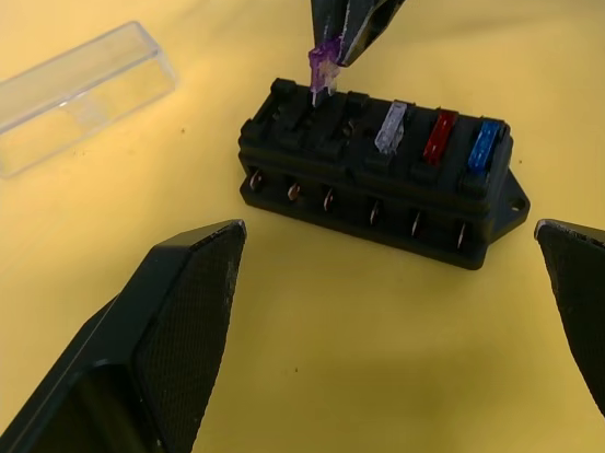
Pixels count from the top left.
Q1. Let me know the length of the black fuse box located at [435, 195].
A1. approximately 105 millimeters

